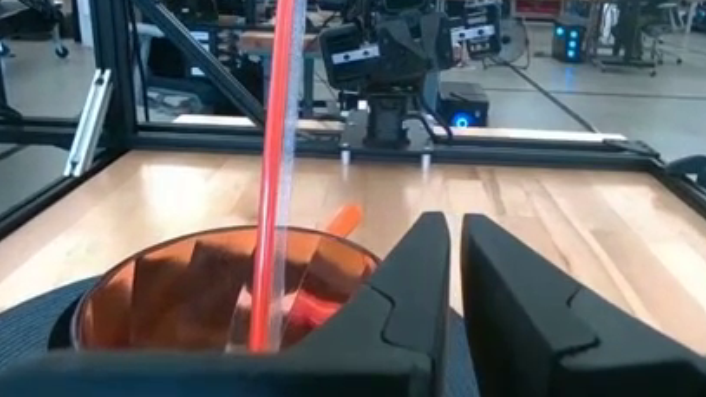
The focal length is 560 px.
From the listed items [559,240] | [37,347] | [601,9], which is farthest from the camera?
[601,9]

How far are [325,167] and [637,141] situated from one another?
49.1 cm

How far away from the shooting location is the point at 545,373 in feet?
0.206

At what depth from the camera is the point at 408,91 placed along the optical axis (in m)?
0.718

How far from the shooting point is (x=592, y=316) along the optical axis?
0.216 feet

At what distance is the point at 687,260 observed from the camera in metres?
0.549

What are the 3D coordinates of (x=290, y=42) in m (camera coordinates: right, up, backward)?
(-0.024, 0.059, -0.214)

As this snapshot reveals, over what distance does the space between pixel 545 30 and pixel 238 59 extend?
3538 mm

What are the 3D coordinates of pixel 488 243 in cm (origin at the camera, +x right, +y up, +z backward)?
(2.2, -0.7, -9.1)

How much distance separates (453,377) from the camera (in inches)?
15.10

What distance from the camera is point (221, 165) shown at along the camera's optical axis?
761 millimetres

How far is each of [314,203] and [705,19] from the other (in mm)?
5276

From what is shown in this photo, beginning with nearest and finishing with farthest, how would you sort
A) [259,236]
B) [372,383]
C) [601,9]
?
1. [372,383]
2. [259,236]
3. [601,9]

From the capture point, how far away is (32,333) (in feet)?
1.371

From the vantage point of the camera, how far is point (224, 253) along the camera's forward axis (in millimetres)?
213

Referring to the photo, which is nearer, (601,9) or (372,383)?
(372,383)

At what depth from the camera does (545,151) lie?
0.819 m

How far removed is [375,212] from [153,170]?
30.0 cm

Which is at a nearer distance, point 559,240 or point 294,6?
point 294,6

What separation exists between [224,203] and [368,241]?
0.180m

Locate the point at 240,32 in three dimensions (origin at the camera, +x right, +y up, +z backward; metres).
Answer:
(-0.398, 0.591, -2.005)

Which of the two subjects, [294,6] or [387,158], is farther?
[387,158]
